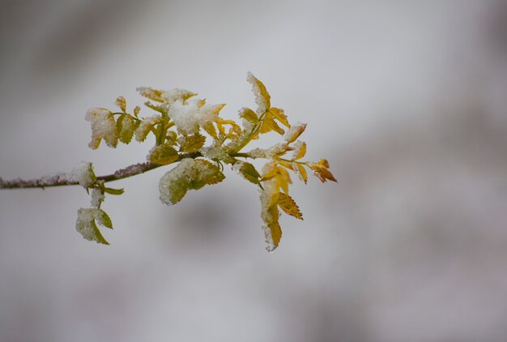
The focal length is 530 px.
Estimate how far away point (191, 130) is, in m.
0.200
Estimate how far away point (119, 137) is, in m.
0.212
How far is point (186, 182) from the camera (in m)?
0.200
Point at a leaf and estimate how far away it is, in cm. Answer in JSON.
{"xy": [188, 179], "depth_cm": 20.0}
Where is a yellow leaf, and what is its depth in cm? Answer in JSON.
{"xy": [259, 93], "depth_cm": 21.0}
